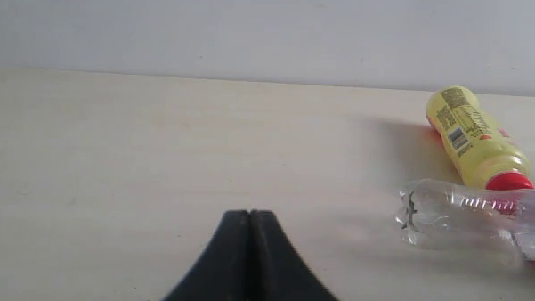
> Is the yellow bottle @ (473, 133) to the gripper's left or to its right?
Right.
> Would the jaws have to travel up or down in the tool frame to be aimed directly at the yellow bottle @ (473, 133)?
Down.
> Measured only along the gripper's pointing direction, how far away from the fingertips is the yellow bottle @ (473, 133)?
Around 14.0 inches.
